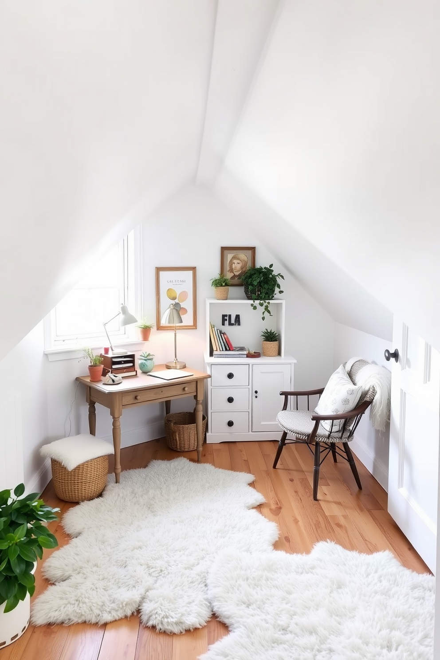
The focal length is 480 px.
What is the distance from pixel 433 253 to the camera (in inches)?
51.2

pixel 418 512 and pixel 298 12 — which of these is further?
pixel 418 512

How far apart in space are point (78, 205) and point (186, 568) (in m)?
1.84

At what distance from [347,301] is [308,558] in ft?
5.67

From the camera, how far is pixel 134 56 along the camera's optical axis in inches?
45.2

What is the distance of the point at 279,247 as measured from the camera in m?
3.94

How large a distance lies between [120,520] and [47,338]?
147 centimetres

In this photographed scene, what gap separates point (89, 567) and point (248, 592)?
0.82 m

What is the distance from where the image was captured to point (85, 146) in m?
1.25

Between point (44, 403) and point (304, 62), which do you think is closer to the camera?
point (304, 62)

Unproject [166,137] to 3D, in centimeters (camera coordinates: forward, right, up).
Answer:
(213, -24, 85)

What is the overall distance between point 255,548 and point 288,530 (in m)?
0.31

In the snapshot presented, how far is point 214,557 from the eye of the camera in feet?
8.25

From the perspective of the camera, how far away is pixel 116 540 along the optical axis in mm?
2658

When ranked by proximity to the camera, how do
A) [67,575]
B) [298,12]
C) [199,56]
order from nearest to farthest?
[298,12] < [199,56] < [67,575]

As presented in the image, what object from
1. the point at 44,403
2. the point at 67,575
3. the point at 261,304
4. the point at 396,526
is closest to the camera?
the point at 67,575

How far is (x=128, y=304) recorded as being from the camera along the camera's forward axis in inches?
167

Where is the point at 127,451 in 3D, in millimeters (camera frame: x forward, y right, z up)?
(4098, -793, -1035)

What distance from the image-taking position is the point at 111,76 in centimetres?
110

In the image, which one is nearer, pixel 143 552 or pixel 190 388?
pixel 143 552

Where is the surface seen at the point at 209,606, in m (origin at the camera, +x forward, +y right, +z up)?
(2.17, -0.05, -1.25)

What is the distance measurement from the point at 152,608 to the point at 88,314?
8.18ft

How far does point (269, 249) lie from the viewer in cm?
441
